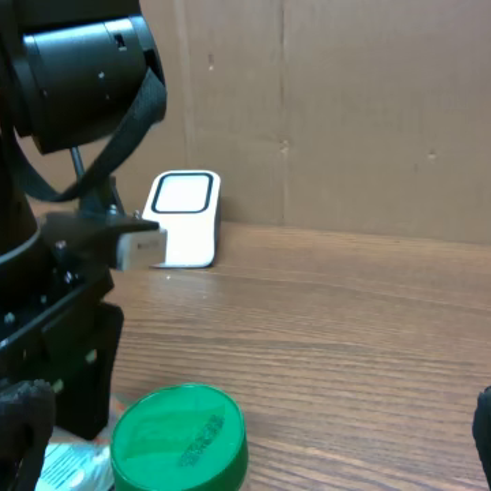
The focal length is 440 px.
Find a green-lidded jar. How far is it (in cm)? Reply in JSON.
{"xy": [179, 437], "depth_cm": 21.4}
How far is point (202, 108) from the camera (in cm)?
62.5
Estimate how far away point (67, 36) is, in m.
0.17
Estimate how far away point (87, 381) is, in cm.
23.4
